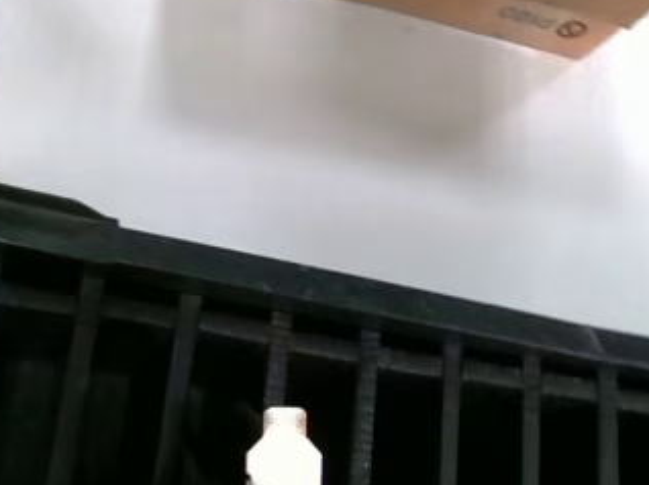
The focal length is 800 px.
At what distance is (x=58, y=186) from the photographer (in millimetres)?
439

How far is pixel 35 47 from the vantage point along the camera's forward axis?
0.457 metres

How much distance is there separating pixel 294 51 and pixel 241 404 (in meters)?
0.258

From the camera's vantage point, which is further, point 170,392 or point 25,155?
point 25,155

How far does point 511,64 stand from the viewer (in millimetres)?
583

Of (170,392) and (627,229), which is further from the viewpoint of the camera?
(627,229)

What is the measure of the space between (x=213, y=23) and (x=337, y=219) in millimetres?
147

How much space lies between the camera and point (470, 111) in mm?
558

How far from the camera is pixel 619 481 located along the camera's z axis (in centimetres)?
40.2

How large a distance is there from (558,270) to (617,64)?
179mm

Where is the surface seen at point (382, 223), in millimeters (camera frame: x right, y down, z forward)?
(35, -12, 507)

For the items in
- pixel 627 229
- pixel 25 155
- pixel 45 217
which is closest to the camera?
pixel 45 217

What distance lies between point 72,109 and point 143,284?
7.57 inches

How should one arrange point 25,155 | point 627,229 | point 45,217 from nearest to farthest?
1. point 45,217
2. point 25,155
3. point 627,229

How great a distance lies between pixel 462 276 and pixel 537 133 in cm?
12.7

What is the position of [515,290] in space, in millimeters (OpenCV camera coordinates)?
(121, 31, 528)

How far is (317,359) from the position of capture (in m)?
0.331

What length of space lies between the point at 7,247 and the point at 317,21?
31.4 cm

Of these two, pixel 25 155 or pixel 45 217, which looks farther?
pixel 25 155

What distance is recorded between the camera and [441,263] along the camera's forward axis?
51.4 cm

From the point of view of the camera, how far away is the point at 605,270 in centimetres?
55.9

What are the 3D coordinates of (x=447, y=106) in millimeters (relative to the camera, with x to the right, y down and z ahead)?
(81, -91, 552)

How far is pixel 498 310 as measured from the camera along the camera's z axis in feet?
1.122
